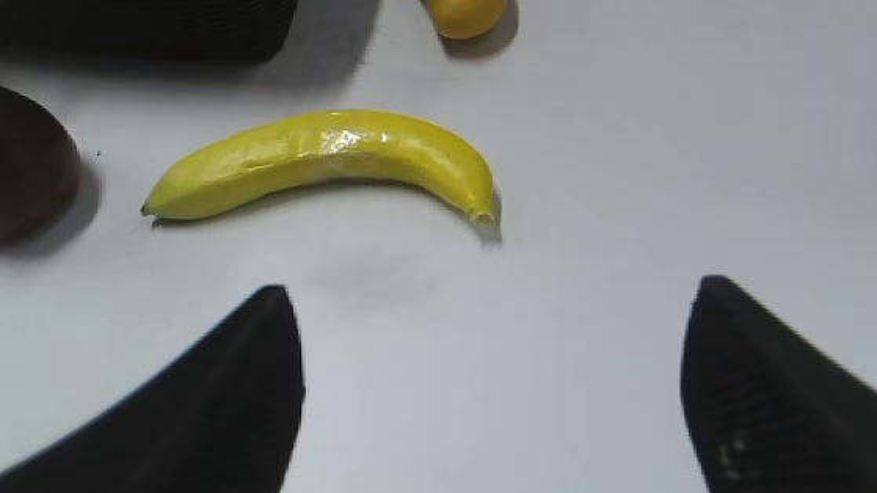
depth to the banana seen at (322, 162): 419 mm
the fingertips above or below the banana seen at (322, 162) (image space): Below
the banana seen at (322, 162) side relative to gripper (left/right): Left
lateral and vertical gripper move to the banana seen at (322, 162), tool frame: 90 mm to the left, 89 mm down
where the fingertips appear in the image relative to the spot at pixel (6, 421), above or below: Above
